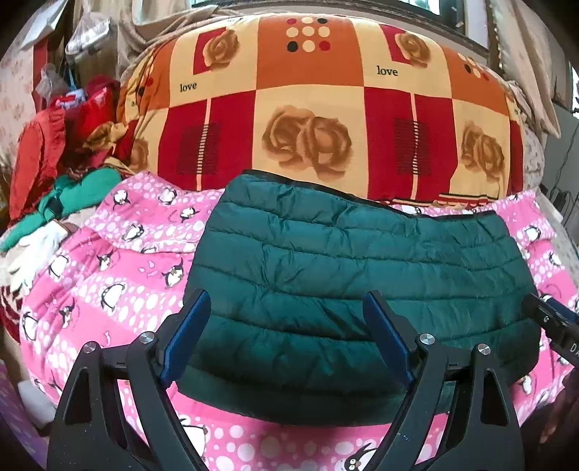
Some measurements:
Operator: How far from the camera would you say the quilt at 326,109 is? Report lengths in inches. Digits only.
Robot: 17.4
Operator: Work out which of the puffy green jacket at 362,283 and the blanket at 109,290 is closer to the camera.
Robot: puffy green jacket
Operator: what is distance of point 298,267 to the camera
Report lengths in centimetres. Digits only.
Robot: 20.0
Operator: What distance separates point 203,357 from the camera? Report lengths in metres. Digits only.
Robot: 0.147
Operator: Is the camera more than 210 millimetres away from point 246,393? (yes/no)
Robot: No
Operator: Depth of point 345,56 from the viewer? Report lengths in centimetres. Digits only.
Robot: 39.6
